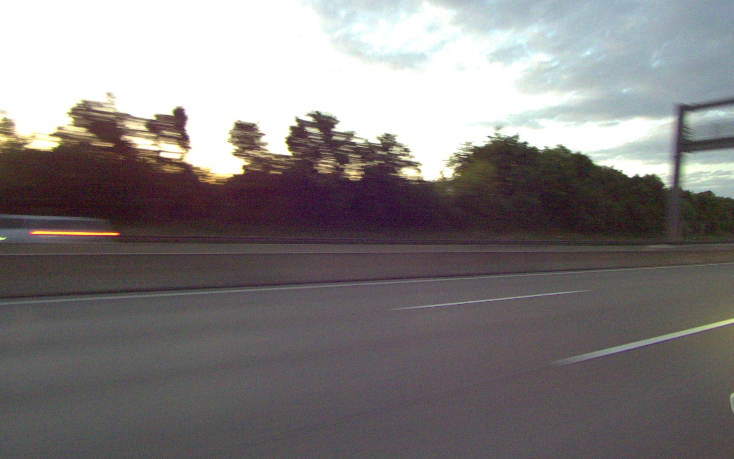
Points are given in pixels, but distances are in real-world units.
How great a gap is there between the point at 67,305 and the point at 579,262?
19.3 meters

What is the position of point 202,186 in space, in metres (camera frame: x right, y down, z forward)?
(-14.41, -3.59, 35.19)

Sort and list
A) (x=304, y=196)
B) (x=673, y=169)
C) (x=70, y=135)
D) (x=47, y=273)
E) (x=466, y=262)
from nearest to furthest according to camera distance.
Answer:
(x=47, y=273) < (x=466, y=262) < (x=673, y=169) < (x=70, y=135) < (x=304, y=196)

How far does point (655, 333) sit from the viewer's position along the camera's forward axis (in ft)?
21.2

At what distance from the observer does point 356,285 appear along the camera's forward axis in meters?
11.2

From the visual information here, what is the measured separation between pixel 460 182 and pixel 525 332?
187 feet

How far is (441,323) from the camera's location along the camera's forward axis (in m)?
6.69

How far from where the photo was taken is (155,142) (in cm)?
3559

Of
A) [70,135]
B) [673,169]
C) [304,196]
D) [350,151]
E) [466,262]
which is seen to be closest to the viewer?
[466,262]

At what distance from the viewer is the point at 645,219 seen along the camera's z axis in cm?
7834

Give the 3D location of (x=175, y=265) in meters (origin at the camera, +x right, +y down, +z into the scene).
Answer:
(-4.61, 0.81, 9.62)

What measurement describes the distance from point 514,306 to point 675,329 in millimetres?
2706

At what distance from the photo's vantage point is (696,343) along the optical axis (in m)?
5.90

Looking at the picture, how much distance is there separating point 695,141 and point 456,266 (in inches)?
935

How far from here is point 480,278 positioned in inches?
533

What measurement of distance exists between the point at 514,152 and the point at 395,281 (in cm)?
5656

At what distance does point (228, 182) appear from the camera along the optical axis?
3620cm

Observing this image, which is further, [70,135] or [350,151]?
[350,151]

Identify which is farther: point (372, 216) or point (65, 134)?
point (372, 216)

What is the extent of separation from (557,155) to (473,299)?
71633mm

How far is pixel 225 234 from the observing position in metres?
33.6

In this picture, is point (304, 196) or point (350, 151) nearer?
point (304, 196)

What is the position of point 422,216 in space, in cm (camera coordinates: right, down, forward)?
(631, -137, 4616)
